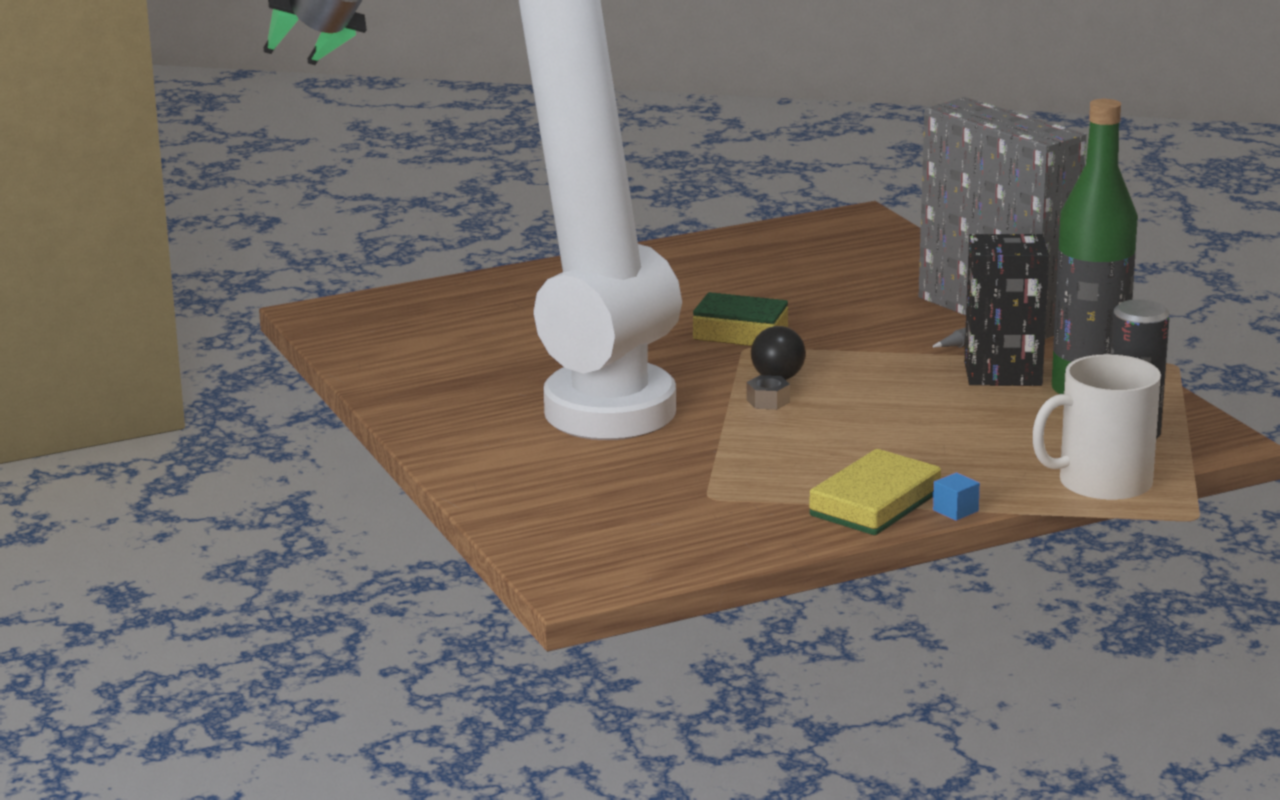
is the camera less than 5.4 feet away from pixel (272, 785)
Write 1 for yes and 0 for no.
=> 0
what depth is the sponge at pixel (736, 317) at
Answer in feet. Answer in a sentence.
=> The camera sees the sponge at pixel (736, 317) at a depth of 9.3 feet.
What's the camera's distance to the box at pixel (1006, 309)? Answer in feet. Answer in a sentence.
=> Looking through the camera, the box at pixel (1006, 309) is about 8.8 feet away.
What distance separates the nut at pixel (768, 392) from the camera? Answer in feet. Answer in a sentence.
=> From the viewpoint of this photo, the nut at pixel (768, 392) is 8.8 feet away.
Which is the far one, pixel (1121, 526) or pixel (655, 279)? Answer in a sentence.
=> Of pixel (1121, 526) and pixel (655, 279), the one with the larger depth is pixel (1121, 526).
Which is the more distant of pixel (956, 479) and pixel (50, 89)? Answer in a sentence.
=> Between pixel (956, 479) and pixel (50, 89), the one lying at greater depth is pixel (50, 89).
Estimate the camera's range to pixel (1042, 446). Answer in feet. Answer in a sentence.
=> In camera coordinates, pixel (1042, 446) has a depth of 8.1 feet.
